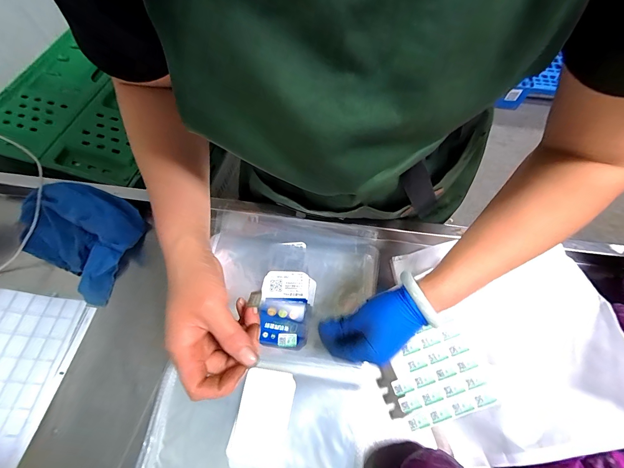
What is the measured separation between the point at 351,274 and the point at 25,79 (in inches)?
31.57

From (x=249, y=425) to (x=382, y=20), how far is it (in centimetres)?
42.6

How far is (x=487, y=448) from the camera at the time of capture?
0.355 metres

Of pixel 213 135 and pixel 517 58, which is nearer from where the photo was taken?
pixel 517 58

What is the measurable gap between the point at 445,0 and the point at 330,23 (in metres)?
0.061

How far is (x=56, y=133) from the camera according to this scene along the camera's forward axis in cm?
57.4

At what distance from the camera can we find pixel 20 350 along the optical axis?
0.391 m

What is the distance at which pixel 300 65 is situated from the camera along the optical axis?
0.613 ft

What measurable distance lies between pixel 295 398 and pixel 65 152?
0.595 meters

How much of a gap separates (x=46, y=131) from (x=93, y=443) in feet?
1.813

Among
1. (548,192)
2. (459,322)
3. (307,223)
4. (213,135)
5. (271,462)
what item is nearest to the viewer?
(213,135)

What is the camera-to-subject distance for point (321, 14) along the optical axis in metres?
0.160

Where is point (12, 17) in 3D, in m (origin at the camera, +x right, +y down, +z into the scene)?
(-0.745, -0.540, 0.745)

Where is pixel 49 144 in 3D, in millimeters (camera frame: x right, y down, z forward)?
(-491, -168, 560)

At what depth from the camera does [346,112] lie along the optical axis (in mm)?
205

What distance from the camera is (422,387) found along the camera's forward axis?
0.379m

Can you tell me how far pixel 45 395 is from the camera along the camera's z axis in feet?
1.239

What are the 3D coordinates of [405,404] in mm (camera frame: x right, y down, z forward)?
(116, 212, 371)

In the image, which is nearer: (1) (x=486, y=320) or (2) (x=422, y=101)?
(2) (x=422, y=101)

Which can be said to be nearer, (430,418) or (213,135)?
(213,135)

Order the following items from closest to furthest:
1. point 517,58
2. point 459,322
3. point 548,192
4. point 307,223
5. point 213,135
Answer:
1. point 517,58
2. point 213,135
3. point 548,192
4. point 459,322
5. point 307,223

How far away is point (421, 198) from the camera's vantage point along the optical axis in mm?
365

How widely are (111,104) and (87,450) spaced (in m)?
0.600
